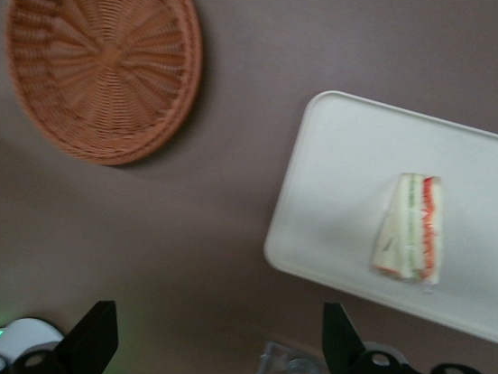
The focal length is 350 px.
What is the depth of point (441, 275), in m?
0.485
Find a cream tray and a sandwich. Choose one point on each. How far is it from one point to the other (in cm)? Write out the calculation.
Cream tray: at (345, 172), depth ~ 48.1 cm
Sandwich: at (413, 229), depth ~ 46.8 cm
Difference in the image plane ~ 11.7 cm
Depth difference = 48.1 - 46.8 = 1.3 cm
Straight-line distance = sqrt(difference in the image plane**2 + depth difference**2) = sqrt(11.7**2 + 1.3**2) = 11.8 cm
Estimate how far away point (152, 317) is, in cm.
59.9
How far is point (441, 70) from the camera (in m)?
0.434
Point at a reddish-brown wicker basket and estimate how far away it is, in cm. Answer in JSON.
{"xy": [103, 62], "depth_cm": 50.6}
